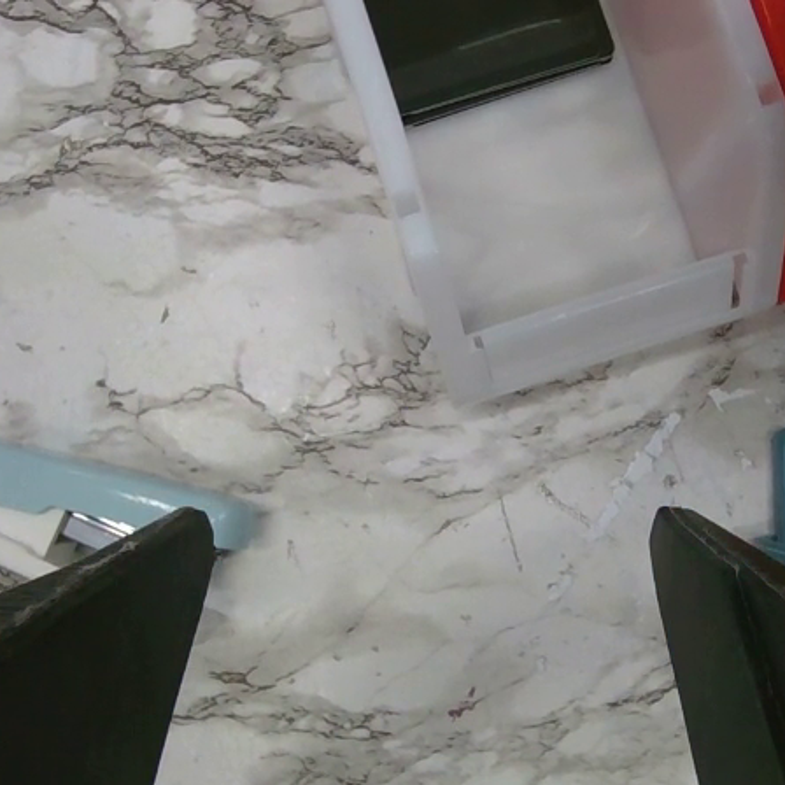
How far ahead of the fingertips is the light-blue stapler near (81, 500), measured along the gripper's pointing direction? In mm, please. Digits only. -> 69
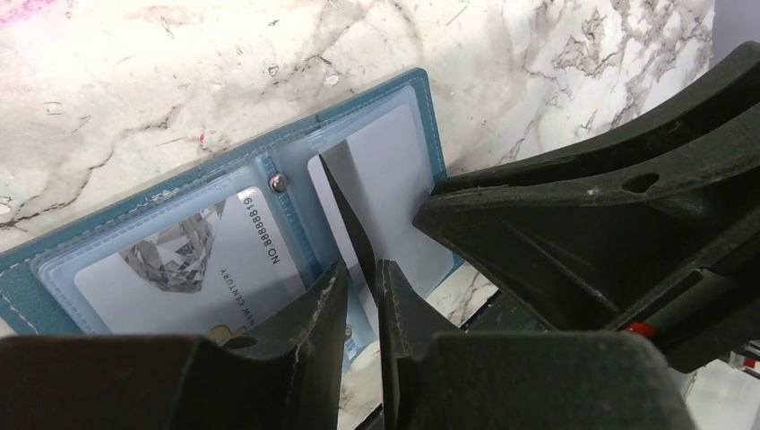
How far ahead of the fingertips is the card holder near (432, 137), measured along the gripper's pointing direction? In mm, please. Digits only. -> 62
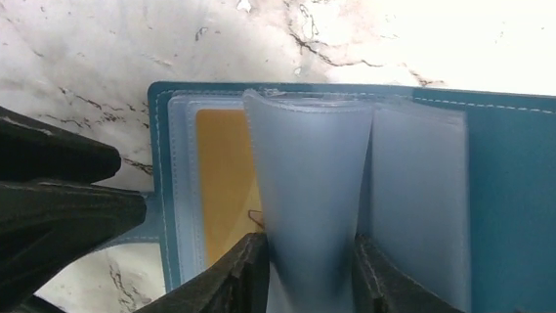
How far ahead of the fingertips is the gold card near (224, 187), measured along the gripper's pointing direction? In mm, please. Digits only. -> 15
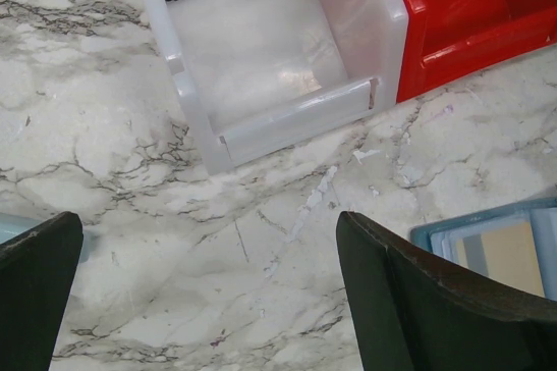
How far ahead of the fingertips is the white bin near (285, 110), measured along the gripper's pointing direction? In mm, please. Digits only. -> 99
